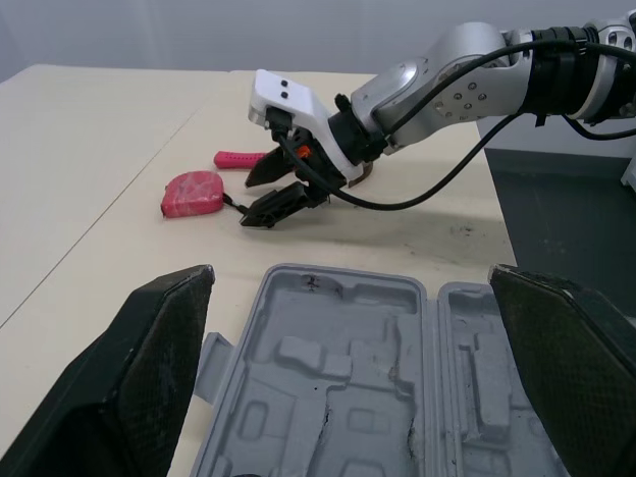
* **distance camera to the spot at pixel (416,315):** 27cm
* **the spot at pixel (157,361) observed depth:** 7cm
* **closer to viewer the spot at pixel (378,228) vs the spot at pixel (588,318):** The spot at pixel (588,318)
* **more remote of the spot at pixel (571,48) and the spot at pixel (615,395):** The spot at pixel (571,48)
